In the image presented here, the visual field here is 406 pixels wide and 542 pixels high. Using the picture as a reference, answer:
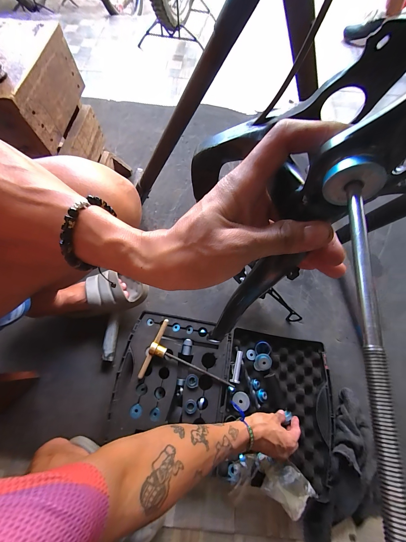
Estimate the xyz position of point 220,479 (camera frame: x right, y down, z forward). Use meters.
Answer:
(0.038, 0.461, 0.510)

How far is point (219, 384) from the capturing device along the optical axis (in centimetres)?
57.2

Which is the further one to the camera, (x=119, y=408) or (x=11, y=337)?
(x=11, y=337)

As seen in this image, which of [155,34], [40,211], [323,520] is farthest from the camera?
[155,34]

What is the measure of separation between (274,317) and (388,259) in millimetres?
461

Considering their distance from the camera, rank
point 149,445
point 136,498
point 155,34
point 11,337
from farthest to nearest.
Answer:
1. point 155,34
2. point 11,337
3. point 149,445
4. point 136,498

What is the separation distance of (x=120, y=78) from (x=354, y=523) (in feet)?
6.09

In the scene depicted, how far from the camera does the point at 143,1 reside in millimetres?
1494

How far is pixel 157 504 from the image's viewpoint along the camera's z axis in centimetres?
25.7

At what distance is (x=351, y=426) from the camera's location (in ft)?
1.73

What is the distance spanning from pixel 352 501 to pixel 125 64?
1.86m

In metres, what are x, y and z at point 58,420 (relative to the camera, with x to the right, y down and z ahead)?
(-0.356, 0.367, 0.567)

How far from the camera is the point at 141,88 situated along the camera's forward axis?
1.22 m

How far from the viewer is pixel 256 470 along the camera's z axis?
49.5cm

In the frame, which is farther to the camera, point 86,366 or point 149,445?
point 86,366

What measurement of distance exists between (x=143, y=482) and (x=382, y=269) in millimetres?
853

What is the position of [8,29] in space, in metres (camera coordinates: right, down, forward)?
(-0.420, -0.521, 0.498)

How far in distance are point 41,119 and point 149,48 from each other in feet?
3.64

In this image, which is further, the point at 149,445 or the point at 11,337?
the point at 11,337

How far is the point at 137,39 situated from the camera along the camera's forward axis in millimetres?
1195

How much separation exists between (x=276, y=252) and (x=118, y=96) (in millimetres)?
1433

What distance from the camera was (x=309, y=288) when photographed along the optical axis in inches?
27.93

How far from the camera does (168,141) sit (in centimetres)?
56.6
